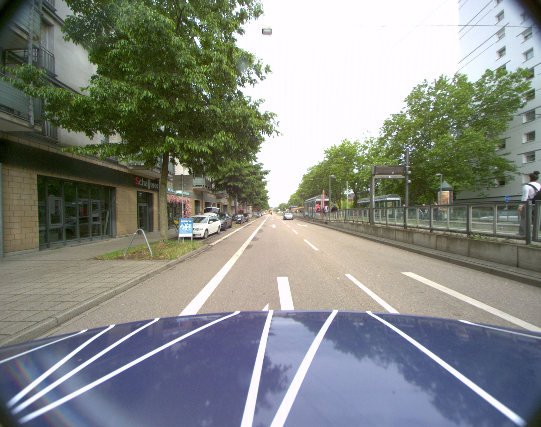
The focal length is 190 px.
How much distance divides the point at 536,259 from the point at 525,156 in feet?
125

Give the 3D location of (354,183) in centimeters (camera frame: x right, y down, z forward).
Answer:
(2107, -818, 4813)

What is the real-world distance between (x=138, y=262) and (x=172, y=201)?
11.8 m

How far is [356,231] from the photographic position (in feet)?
39.3

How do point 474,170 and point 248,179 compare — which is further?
point 474,170

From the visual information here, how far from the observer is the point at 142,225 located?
15.1 meters

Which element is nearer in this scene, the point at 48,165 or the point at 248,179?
the point at 48,165

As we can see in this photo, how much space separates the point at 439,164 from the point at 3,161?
37.4 m

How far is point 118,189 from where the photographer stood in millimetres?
11110

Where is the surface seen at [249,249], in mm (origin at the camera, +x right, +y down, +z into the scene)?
(-1046, 1592, 8869)

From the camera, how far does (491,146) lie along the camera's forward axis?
2430 cm

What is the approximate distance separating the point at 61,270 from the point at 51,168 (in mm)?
4976

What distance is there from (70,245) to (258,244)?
8.71 m

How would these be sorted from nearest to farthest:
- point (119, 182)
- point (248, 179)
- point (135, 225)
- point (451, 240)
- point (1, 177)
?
point (451, 240) → point (1, 177) → point (119, 182) → point (135, 225) → point (248, 179)

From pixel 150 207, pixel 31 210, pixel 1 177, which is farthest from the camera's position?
pixel 150 207

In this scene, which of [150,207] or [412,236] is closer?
[412,236]

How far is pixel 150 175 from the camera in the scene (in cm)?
1305

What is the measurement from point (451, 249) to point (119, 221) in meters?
15.3

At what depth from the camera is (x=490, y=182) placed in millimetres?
26455

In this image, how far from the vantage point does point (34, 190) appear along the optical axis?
7165mm

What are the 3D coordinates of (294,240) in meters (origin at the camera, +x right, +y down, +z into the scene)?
(1.35, 1.45, 11.04)

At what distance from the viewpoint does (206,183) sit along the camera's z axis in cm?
2212

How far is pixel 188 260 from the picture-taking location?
708 cm
